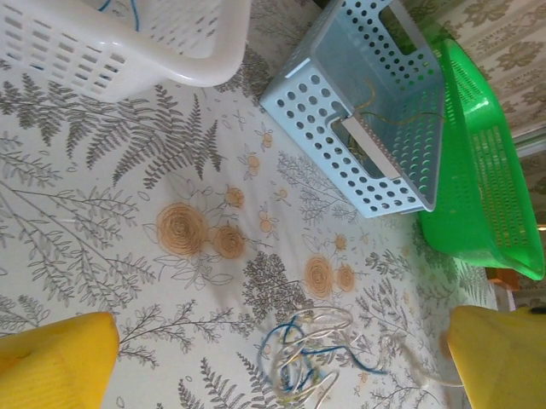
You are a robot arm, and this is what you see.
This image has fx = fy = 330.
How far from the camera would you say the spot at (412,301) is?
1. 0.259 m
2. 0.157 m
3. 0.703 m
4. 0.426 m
4
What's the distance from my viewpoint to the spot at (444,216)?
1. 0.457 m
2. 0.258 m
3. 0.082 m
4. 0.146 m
1
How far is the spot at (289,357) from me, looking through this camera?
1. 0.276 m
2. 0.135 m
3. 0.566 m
1
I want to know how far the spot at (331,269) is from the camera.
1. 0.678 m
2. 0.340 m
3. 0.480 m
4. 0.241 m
2
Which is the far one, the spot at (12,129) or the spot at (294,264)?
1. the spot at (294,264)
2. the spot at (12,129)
1
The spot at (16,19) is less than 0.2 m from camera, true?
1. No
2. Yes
2
